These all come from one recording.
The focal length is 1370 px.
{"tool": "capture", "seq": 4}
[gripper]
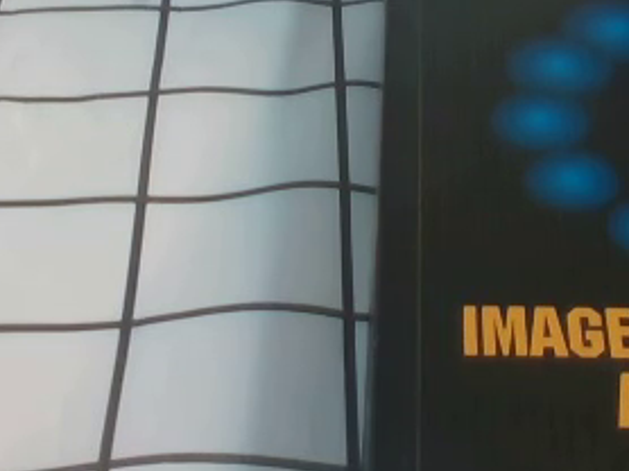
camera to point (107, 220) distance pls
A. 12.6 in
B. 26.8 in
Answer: A
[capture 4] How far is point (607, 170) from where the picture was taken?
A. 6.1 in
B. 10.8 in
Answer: B
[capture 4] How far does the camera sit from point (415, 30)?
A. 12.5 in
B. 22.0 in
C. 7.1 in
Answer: A
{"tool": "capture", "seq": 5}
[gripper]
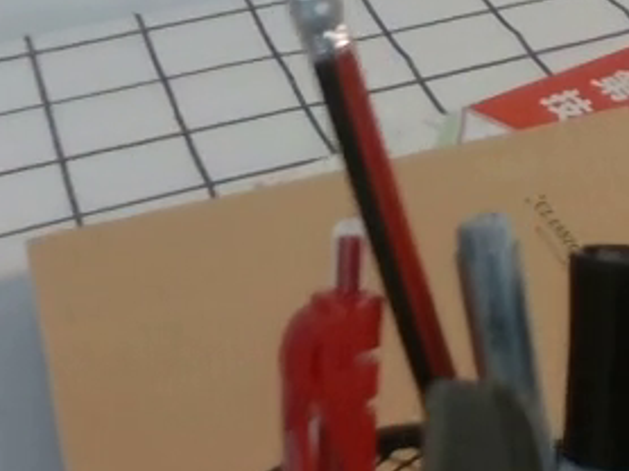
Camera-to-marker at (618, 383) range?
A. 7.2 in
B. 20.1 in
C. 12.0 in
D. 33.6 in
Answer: A
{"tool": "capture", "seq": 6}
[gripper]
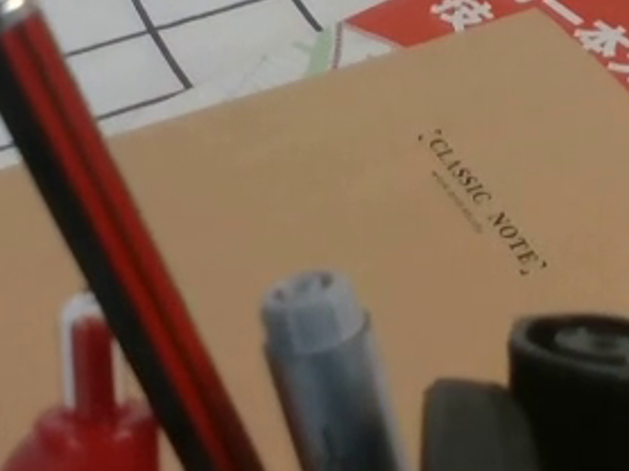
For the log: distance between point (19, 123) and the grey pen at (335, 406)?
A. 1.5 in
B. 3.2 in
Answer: A
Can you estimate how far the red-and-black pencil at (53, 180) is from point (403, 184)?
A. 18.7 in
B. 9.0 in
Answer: B
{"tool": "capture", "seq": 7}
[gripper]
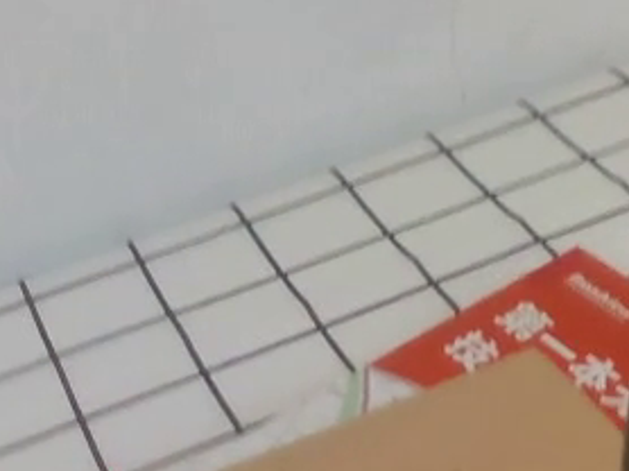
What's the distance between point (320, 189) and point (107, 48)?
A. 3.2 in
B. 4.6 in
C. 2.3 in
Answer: B
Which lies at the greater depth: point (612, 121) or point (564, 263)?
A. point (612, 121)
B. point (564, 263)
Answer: A
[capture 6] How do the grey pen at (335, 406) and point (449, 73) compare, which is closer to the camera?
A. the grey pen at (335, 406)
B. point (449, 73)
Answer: A
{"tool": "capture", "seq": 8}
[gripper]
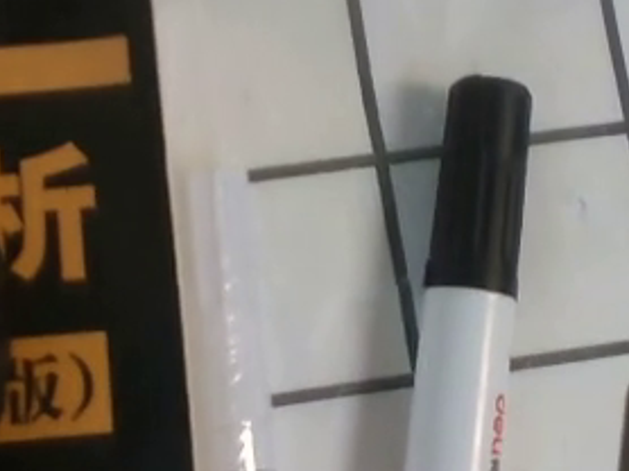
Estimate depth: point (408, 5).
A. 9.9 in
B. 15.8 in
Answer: A
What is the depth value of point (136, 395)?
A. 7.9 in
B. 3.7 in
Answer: A
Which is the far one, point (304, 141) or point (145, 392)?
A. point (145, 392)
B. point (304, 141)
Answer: B
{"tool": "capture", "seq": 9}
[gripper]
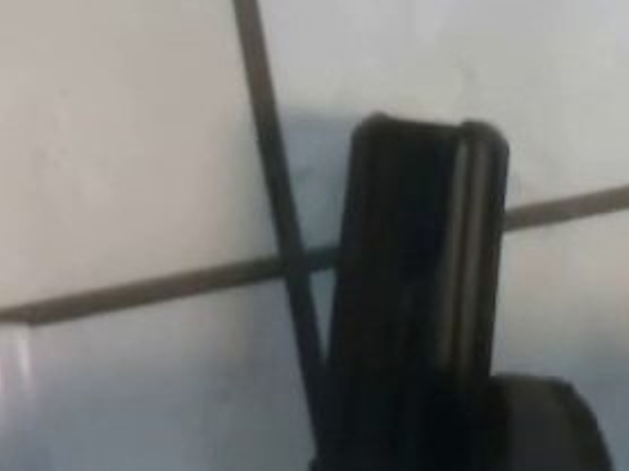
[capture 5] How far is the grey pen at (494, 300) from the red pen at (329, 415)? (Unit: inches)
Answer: 1.2 in
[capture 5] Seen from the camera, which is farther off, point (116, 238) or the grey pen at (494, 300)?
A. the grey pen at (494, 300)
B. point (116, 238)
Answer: B
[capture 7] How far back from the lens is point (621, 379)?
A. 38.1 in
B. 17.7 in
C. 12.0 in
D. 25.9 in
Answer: B
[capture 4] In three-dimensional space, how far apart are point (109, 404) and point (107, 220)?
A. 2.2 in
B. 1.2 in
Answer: A
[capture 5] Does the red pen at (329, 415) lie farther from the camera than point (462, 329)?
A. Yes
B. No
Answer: B
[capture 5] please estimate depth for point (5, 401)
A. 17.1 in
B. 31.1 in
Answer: A
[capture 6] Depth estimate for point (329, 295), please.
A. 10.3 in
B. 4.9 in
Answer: B
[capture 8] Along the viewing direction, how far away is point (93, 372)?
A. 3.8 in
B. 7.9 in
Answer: B
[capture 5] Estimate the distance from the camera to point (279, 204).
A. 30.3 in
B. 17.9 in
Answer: B
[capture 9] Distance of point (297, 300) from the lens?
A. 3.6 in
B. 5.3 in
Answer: B
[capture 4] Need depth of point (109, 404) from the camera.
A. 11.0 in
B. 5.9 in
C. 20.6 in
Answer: A
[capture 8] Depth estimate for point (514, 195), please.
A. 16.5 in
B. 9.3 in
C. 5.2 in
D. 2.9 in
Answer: B
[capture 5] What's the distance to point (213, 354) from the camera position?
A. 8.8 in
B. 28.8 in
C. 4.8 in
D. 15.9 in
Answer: D
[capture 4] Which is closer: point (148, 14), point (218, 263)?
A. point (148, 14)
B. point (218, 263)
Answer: B
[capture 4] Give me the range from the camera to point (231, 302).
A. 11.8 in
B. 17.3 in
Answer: A
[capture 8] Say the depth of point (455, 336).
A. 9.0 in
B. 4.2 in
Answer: A
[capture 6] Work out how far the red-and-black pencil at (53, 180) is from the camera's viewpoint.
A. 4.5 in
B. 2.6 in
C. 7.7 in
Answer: A
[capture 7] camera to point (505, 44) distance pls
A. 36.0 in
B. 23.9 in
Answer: B
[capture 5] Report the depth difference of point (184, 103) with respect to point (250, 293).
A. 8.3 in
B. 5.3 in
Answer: B
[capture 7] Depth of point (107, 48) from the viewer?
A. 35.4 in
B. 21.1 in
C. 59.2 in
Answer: B
